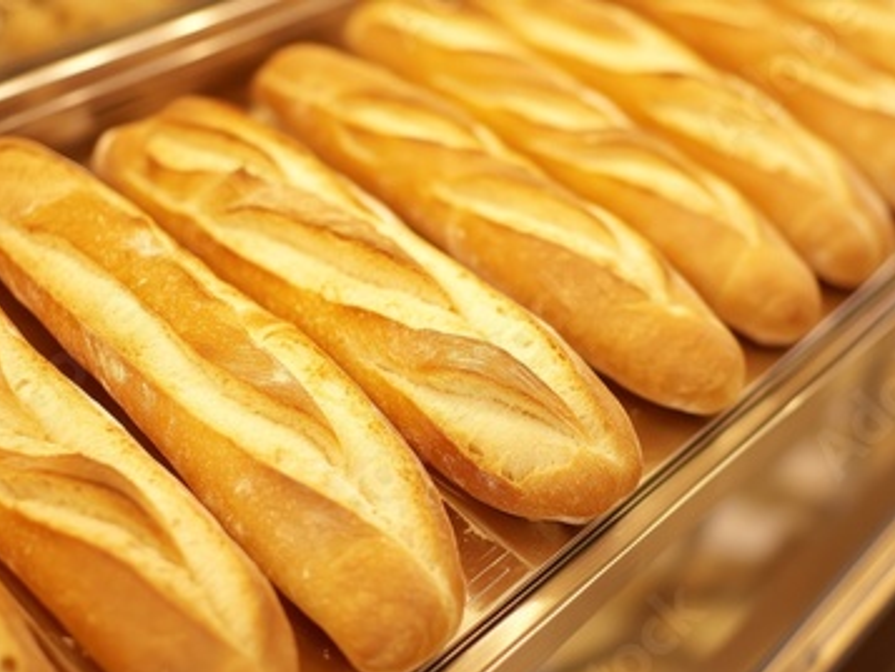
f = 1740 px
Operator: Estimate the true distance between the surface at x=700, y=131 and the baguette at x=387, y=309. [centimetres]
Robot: 23.3 centimetres
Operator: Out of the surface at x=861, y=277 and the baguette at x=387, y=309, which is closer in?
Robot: the baguette at x=387, y=309
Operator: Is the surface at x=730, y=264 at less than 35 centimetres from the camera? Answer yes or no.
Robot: no
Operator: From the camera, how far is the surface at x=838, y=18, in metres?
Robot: 1.009 metres
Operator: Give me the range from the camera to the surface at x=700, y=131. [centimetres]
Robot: 90.7 centimetres
